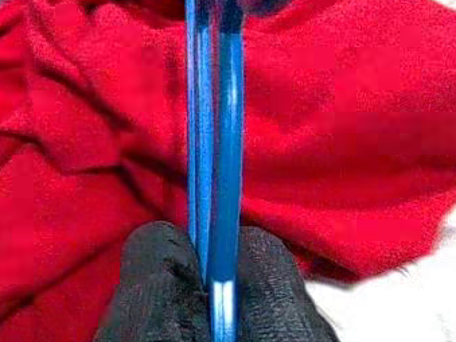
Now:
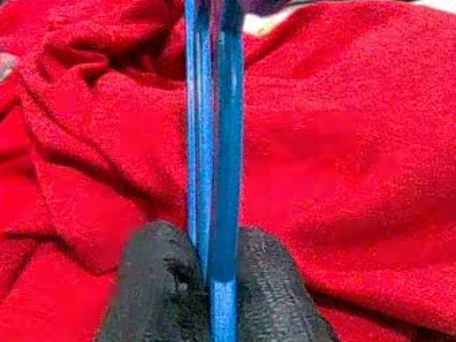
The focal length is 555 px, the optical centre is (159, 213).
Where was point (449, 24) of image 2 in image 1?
[418, 5]
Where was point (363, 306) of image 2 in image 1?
[275, 232]
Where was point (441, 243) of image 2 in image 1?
[356, 193]
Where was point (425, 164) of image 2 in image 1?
[354, 125]
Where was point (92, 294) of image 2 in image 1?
[58, 190]
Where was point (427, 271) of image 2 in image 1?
[336, 213]
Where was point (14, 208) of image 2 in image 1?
[6, 111]
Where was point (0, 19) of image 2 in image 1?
out of view
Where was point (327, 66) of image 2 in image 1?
[302, 27]
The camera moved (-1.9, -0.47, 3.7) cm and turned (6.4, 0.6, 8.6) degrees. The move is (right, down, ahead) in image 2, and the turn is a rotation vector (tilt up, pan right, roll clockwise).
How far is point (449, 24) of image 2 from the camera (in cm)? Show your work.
In image 1: (418, 5)
Lens distortion: small
With the camera's turn undone = (418, 5) rotated by (-6.4, -0.6, -8.6) degrees = (373, 40)
Disparity in x = 373 - 449 = -76 px
Pixels from centre = 373 - 159 = 214 px
Depth = (focal length * move right - pixels from centre * move ahead) / disparity = (555 * (-1.9) - 214 * 3.7) / (-76) = (-1054.5 - 791.8) / (-76) = -1846.3 / (-76) = 24.3 cm
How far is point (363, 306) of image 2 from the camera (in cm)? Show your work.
In image 1: (275, 232)
Lens distortion: small
With the camera's turn undone = (275, 232) rotated by (-6.4, -0.6, -8.6) degrees = (276, 277)
Disparity in x = 276 - 363 = -87 px
Pixels from centre = 276 - 159 = 117 px
Depth = (focal length * move right - pixels from centre * move ahead) / disparity = (555 * (-1.9) - 117 * 3.7) / (-87) = (-1054.5 - 432.9) / (-87) = -1487.4 / (-87) = 17.1 cm
